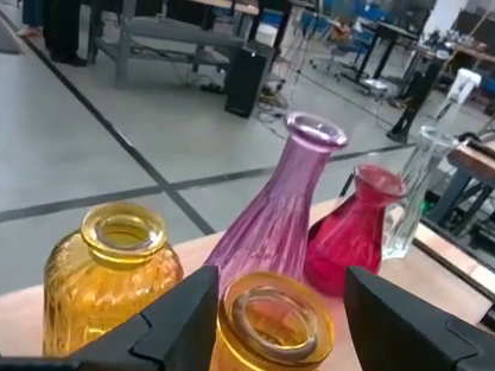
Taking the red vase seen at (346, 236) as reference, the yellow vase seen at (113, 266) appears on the left side in the photo.
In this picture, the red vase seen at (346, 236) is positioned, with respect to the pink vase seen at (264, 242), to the right.
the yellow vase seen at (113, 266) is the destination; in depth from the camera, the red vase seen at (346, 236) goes closer
